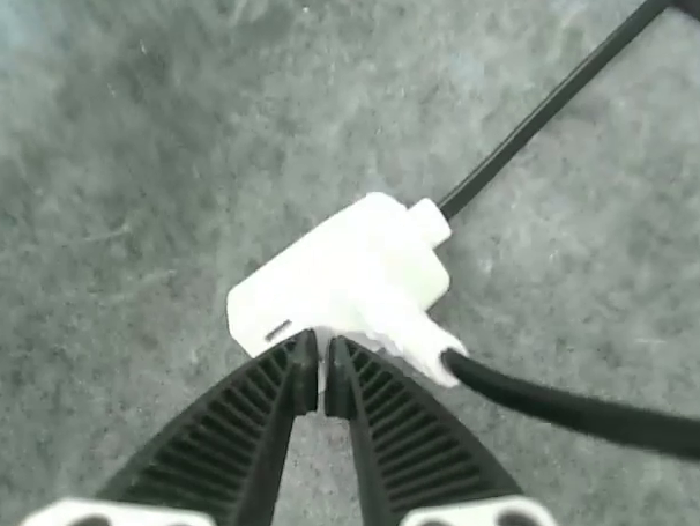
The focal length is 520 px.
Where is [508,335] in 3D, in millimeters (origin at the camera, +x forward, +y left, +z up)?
(149, -45, -21)

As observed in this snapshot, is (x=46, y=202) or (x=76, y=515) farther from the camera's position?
(x=46, y=202)

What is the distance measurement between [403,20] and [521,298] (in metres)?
0.082

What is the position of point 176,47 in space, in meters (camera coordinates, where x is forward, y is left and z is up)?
(0.136, 0.045, 0.056)

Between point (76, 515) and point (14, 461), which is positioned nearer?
point (76, 515)

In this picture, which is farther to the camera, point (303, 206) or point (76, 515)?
point (303, 206)

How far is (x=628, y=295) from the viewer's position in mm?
148

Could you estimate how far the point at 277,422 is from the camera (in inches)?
4.04

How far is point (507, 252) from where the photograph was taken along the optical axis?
0.485 ft

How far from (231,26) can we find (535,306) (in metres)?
0.112

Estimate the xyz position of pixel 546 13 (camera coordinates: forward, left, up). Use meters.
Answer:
(0.137, -0.051, 0.065)

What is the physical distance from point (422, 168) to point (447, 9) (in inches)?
1.62

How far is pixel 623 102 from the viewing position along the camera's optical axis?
14.1cm

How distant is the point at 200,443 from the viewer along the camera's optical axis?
0.091 meters

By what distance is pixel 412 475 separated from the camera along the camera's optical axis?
0.288 ft

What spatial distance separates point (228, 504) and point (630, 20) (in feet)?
0.485

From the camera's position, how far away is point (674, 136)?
142 mm

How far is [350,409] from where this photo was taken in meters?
0.114

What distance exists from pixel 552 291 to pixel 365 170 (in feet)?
0.205

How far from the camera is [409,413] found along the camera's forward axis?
0.338 feet

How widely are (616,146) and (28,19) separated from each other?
15.8cm
